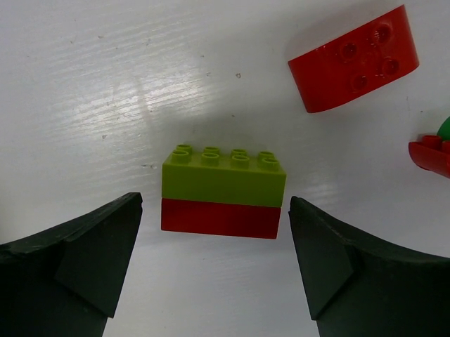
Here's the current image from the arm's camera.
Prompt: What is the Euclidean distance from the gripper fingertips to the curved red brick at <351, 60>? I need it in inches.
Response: 4.0 in

